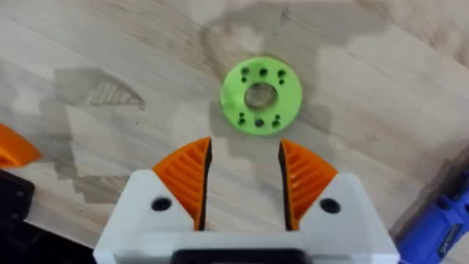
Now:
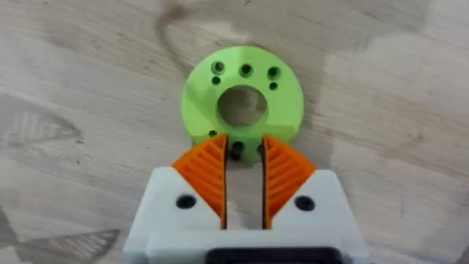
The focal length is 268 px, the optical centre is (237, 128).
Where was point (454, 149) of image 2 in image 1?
[394, 149]
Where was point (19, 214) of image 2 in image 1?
[84, 156]
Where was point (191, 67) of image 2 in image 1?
[229, 69]
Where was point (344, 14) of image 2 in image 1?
[334, 50]
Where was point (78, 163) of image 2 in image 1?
[136, 123]
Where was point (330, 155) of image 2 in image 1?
[313, 142]
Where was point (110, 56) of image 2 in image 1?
[177, 54]
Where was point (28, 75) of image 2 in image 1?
[117, 58]
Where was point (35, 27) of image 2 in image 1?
[130, 27]
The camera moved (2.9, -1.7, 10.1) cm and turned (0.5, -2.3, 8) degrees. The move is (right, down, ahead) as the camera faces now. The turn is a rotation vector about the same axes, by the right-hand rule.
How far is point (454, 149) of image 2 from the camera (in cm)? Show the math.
Match in image 1: (394, 149)
Lens distortion: small
With the camera's turn undone = (394, 149) rotated by (-0.5, 2.3, -8) degrees = (410, 129)
Shift in x = 410 - 454 = -44 px
Pixels from centre = 410 - 237 = 173 px
Depth = (focal length * move right - pixels from centre * move ahead) / shift = (268 * 2.9 - 173 * 10.1) / (-44) = (777.2 - 1747.3) / (-44) = -970.1 / (-44) = 22.0 cm
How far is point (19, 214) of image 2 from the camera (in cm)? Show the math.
Match in image 1: (84, 156)
Lens distortion: small
With the camera's turn undone = (84, 156) rotated by (-0.5, 2.3, -8) degrees = (103, 178)
Shift in x = 103 - 19 = 84 px
Pixels from centre = 103 - 237 = -134 px
Depth = (focal length * move right - pixels from centre * move ahead) / shift = (268 * 2.9 - (-134) * 10.1) / 84 = (777.2 - (-1353.4)) / 84 = 2130.6 / 84 = 25.4 cm
